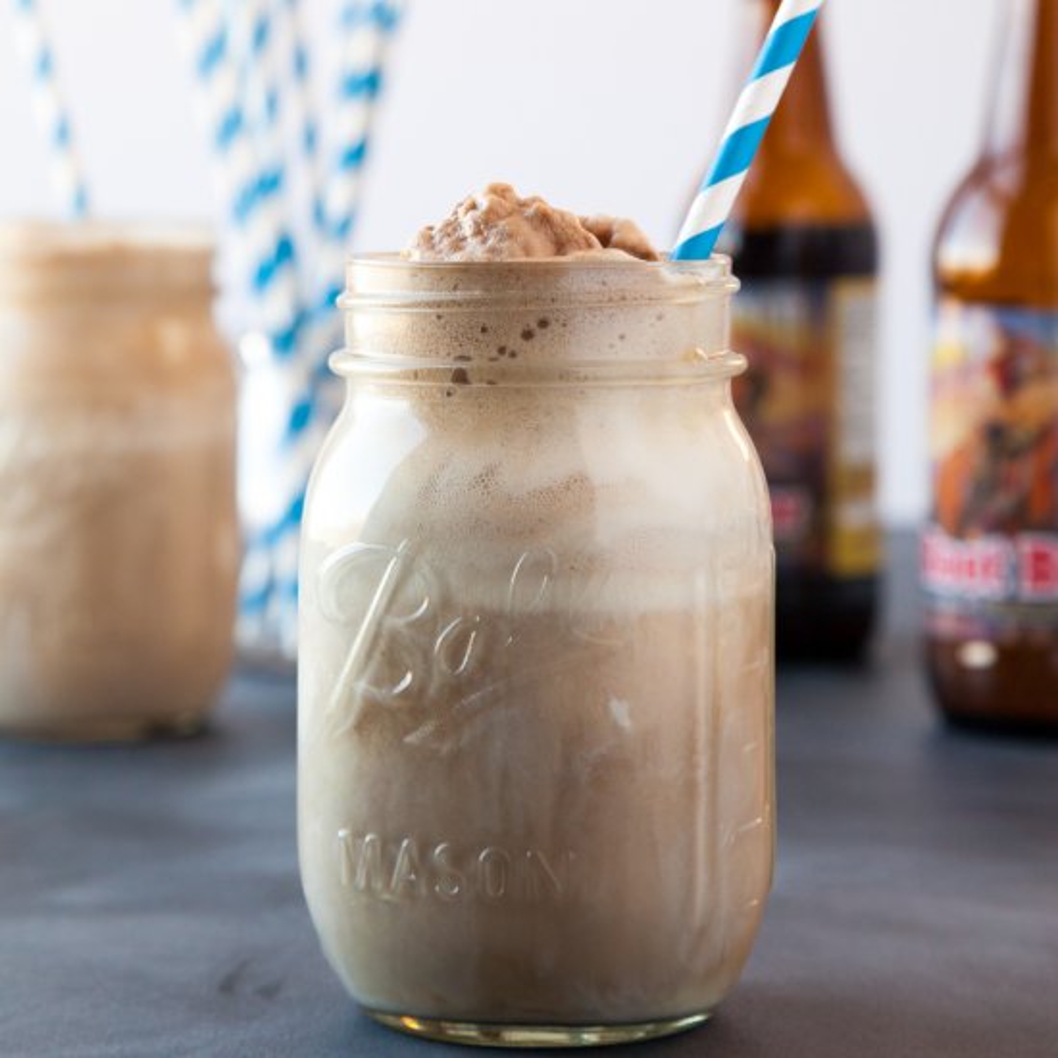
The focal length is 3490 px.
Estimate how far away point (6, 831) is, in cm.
76.2
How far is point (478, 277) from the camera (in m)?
0.612
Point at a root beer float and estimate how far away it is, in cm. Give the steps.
Pixel: (535, 641)
Endpoints: (535, 202), (535, 1039)
Span in pixels = 1039 - 202 = 837 px
Physical span ≈ 14.8 cm
Depth = focal length · physical span / span in pixels = 3490 · 14.8 / 837 = 61.7 cm
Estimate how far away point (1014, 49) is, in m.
0.858
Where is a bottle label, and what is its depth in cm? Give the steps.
Pixel: (814, 418)
Endpoints: (799, 283), (833, 576)
Span in pixels = √((833 - 799)² + (576 - 283)²) = 295 px
Physical span ≈ 7.9 cm
Depth = focal length · physical span / span in pixels = 3490 · 7.9 / 295 = 93.5 cm
